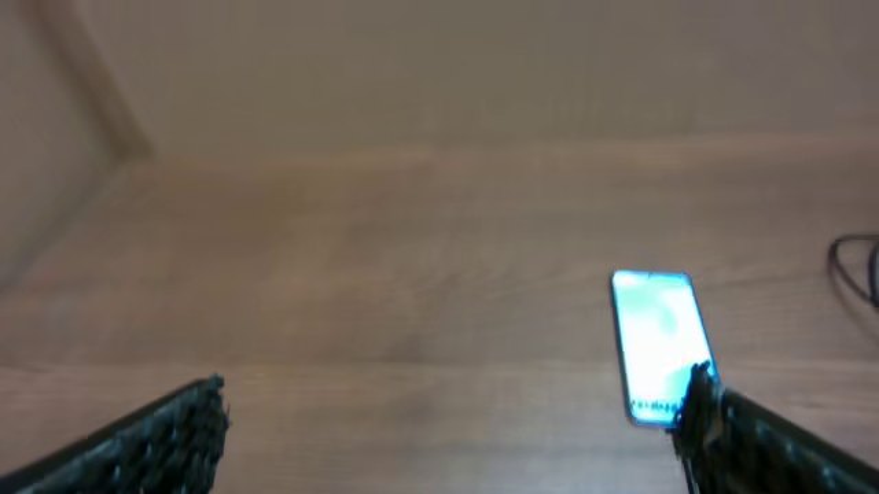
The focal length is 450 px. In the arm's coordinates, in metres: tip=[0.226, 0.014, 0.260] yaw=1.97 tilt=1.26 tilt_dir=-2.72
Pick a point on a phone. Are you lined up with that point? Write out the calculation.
Phone: at (664, 345)
Spot straight below the gripper: below the image
Offset right in the image ~ 0.183 m
Offset up in the image ~ 0.180 m
Image right, in the arm's axes = (cos(yaw), sin(yaw)) = (cos(1.97), sin(1.97)) = (-0.389, 0.921)
Image up, in the arm's axes = (-sin(yaw), cos(yaw)) = (-0.921, -0.389)
Move = offset right * image right + offset up * image up = 0.183 * (-0.389, 0.921) + 0.180 * (-0.921, -0.389) = (-0.237, 0.099) m
Goal = tip + move = (0.226, 0.014) + (-0.237, 0.099) = (-0.011, 0.113) m
Length of the move = sqrt((-0.237)**2 + 0.099**2) = 0.257 m
Lined up (within 0.02 m)? 0.257 >= 0.02, so no
